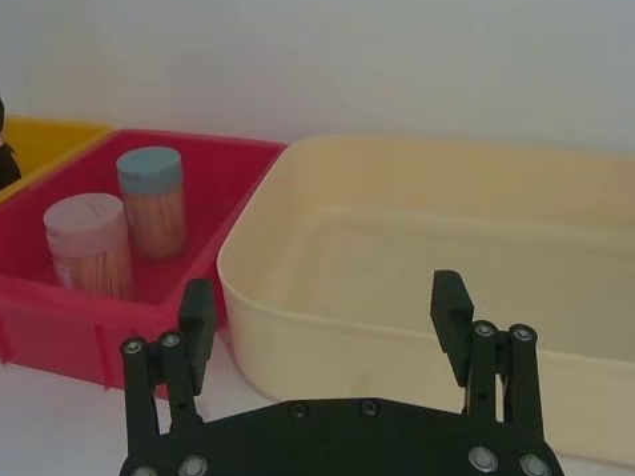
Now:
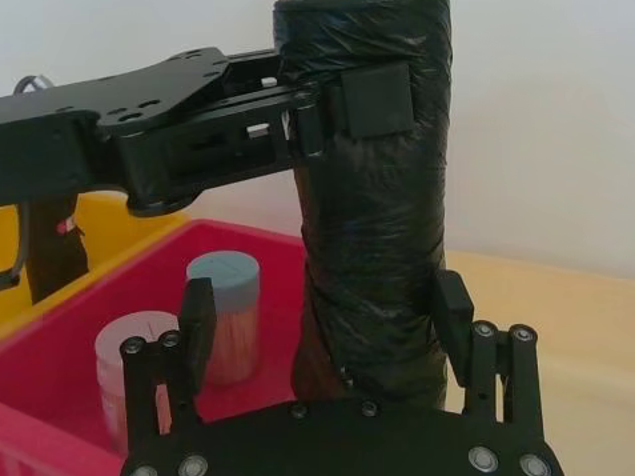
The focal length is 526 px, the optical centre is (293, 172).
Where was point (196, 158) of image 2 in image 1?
moved
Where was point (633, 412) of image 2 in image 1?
[483, 245]
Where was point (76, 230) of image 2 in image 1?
[6, 146]
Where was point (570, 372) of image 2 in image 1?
[440, 223]
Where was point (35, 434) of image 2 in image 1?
[2, 286]
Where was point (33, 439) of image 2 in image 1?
[2, 289]
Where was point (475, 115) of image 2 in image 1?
[359, 17]
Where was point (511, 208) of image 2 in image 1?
[393, 97]
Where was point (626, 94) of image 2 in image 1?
out of view
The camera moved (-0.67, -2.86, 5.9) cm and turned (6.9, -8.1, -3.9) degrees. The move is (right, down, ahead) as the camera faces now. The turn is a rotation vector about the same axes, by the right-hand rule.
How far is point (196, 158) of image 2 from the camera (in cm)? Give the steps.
Same point in image 1: it moved, so can't triangulate
Depth ~ 11.8 cm
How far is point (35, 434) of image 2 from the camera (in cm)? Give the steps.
Same point in image 1: (2, 286)
Lens distortion: small
Without the rotation = (2, 286) rotated by (-6.9, 8.1, 3.9) degrees = (77, 327)
Disparity in y = 327 - 434 = -107 px
Pixels from centre = 327 - 172 = 155 px
Depth = (focal length * move down - pixels from centre * move ahead) / disparity = (526 * (-2.86) - 155 * 5.9) / (-107) = (-1504.36 - 914.5) / (-107) = -2418.86 / (-107) = 22.6 cm
